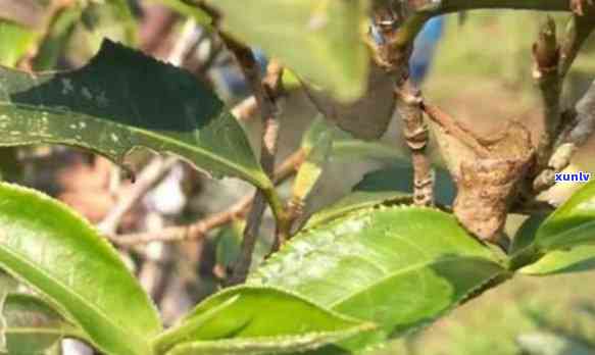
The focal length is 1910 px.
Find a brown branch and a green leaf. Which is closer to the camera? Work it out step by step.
Brown branch: at (212, 219), depth ≈ 59.3 cm
Green leaf: at (385, 268), depth ≈ 40.5 cm
Depths: 40.5 < 59.3
Closer: green leaf
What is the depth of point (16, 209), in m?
0.41
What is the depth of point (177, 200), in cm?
74.1
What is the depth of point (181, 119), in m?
0.43
